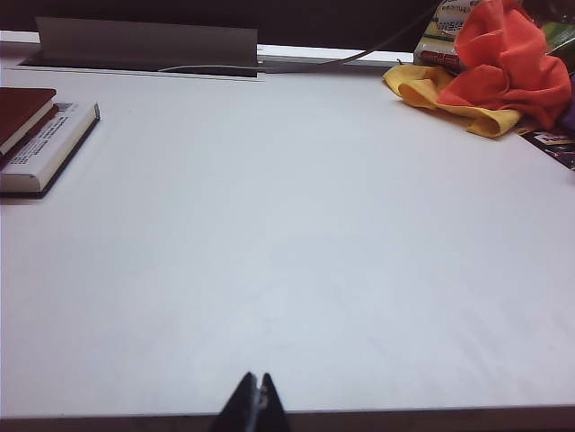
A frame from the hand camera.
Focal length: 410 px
In the comparison between the red book @ column 20, row 108 and pixel column 254, row 45, the closer to the camera is the red book @ column 20, row 108.
In the comparison between pixel column 142, row 196 and pixel column 388, row 334, the closer to the camera is pixel column 388, row 334.
In the comparison between pixel column 107, row 73 and pixel column 472, row 195, the closer to the camera is pixel column 472, row 195.
The camera depth at pixel column 490, row 133 is 0.527 m.
Relative to the camera, pixel column 473, row 57 sits at a depth of 0.582 m.
Pixel column 107, row 73 and the red book @ column 20, row 108 are 0.265 m apart.
